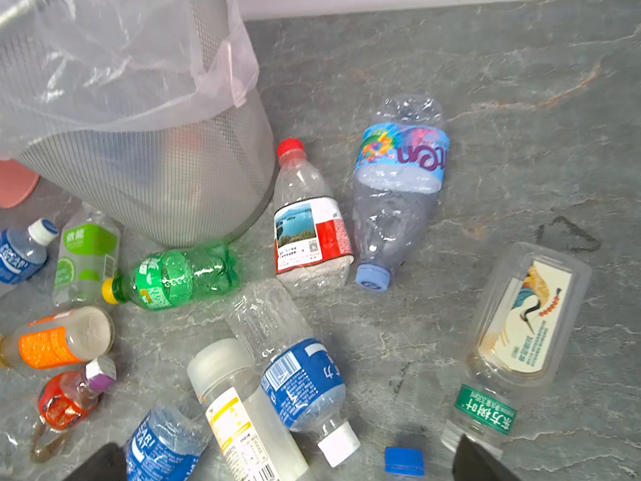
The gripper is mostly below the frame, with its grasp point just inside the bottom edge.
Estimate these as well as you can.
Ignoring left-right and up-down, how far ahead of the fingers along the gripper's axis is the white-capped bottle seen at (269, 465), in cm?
12 centimeters
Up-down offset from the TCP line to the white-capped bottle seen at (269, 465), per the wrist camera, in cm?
17 centimeters down
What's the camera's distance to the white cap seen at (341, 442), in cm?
28 centimeters
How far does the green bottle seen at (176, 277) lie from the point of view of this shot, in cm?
37 centimeters
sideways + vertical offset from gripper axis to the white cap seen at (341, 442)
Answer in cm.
4 centimeters right and 15 centimeters down
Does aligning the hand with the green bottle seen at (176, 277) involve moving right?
no
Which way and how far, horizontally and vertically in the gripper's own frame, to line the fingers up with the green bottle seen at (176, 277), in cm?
12 centimeters left and 8 centimeters down
